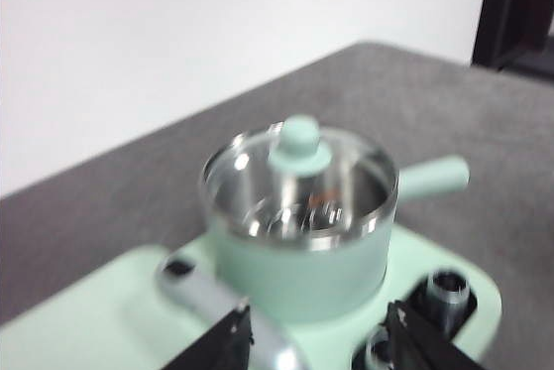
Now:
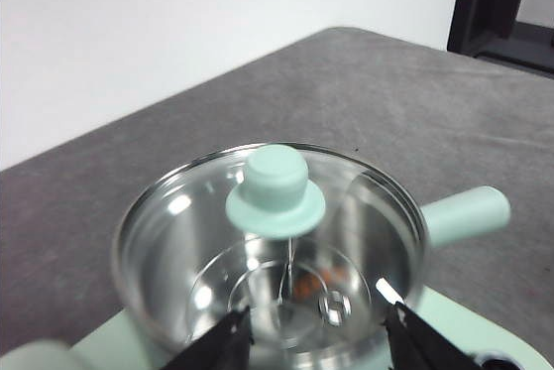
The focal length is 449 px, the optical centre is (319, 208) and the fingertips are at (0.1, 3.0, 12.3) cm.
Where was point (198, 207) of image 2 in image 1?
[251, 165]
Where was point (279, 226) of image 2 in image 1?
[302, 167]
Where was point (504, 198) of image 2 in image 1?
[465, 167]
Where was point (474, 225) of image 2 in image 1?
[439, 184]
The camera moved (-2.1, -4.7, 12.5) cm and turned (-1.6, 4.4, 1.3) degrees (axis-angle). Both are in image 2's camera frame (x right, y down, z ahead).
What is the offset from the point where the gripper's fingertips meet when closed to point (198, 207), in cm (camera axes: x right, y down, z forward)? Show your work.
Match in image 1: (251, 165)
Lens distortion: small
Without the rotation = (251, 165) rotated by (1.6, -4.4, -1.3) degrees = (214, 154)
Disparity in y = 154 - 207 = -53 px
Pixels from centre = 154 - 208 = -54 px
Depth = (focal length · move down - pixels from centre · move ahead) / disparity = (449 · (-4.7) - (-54) · 12.5) / (-53) = (-2110.3 - (-675)) / (-53) = -1435.3 / (-53) = 27.1 cm
Right of the camera = (x - centre x) · depth / focal length = (198 - 319) · 27.1 / 449 = -7.3 cm
Down from the camera = (y - centre y) · depth / focal length = (207 - 208) · 27.1 / 449 = -0.1 cm
Offset = (right, down, depth) - fingertips = (-7.3, -0.1, 27.1) - (0.1, 3.0, 12.3) = (-7.4, -3.1, 14.8) cm
Between the fingers? no
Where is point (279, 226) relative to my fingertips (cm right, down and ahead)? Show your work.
Match in image 1: (302, 167)
Lens distortion: small
Without the rotation = (302, 167) rotated by (1.6, -4.4, -1.3) degrees = (266, 155)
Disparity in y = 155 - 226 = -71 px
Pixels from centre = 155 - 208 = -53 px
Depth = (focal length · move down - pixels from centre · move ahead) / disparity = (449 · (-4.7) - (-53) · 12.5) / (-71) = (-2110.3 - (-662.5)) / (-71) = -1447.8 / (-71) = 20.4 cm
Right of the camera = (x - centre x) · depth / focal length = (279 - 319) · 20.4 / 449 = -1.8 cm
Down from the camera = (y - centre y) · depth / focal length = (226 - 208) · 20.4 / 449 = 0.8 cm
Offset = (right, down, depth) - fingertips = (-1.8, 0.8, 20.4) - (0.1, 3.0, 12.3) = (-1.9, -2.2, 8.1) cm
Between the fingers? no
